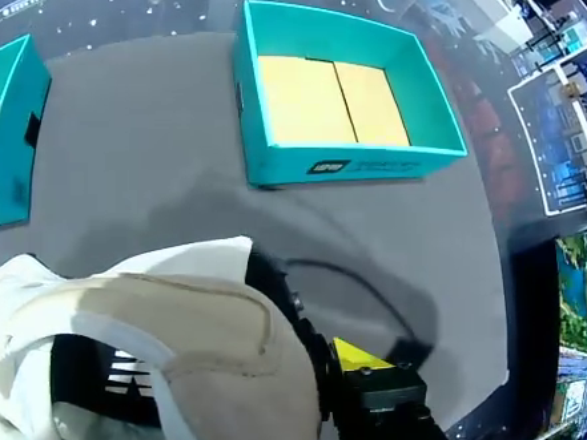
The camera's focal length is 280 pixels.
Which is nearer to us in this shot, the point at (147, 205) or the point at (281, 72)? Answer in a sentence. The point at (147, 205) sits closer.
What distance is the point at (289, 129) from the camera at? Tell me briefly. About 19.0 inches.
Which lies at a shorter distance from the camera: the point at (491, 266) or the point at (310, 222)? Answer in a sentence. The point at (310, 222) is in front.
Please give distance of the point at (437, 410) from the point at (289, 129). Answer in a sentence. They're about 26.4 inches apart.
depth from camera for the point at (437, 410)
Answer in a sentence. It's about 18.3 inches away.
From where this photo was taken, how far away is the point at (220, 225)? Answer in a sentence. The depth is 16.5 inches.
